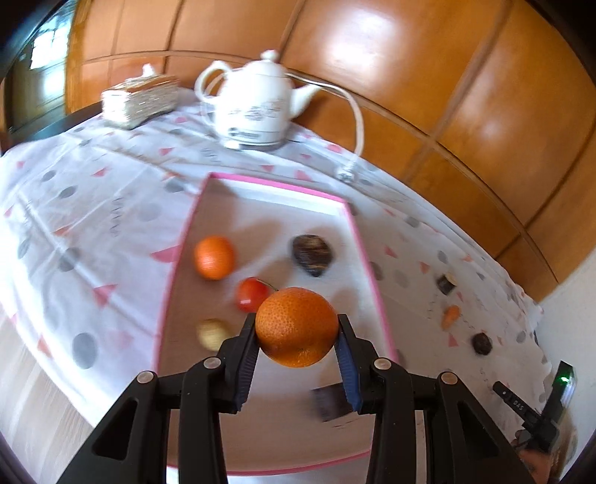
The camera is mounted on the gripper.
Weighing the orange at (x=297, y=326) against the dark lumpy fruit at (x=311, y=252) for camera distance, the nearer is the orange.
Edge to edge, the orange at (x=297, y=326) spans 1.4 inches.
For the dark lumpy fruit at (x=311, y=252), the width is 1.8 inches.
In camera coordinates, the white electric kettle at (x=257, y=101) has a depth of 12.3 inches.
